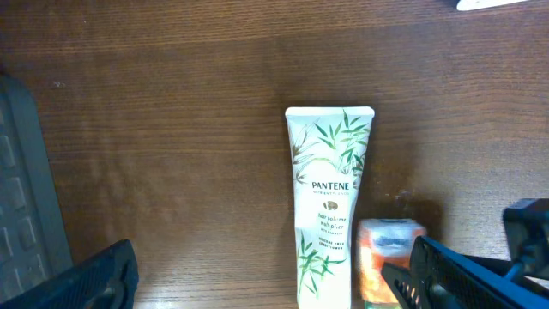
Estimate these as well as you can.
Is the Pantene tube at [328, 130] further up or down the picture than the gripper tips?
up
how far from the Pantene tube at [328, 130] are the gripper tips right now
161 millimeters
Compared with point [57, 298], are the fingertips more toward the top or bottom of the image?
top
